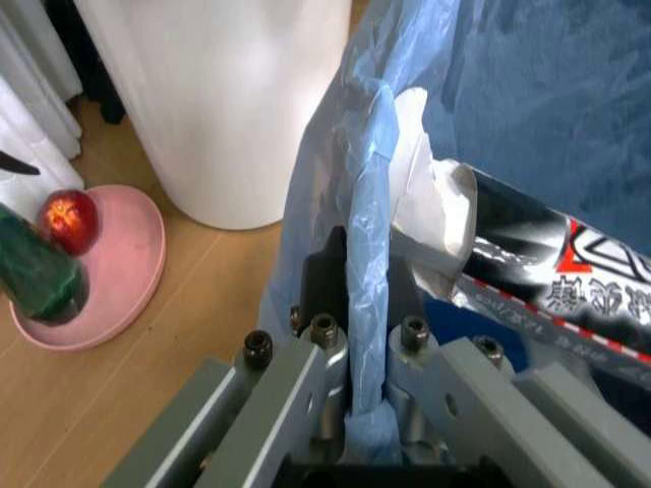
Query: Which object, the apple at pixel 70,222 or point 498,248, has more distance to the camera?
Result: the apple at pixel 70,222
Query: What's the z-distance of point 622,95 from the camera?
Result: 156 millimeters
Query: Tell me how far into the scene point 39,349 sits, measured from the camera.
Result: 454 millimeters
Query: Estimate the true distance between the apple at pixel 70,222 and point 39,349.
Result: 138 millimeters
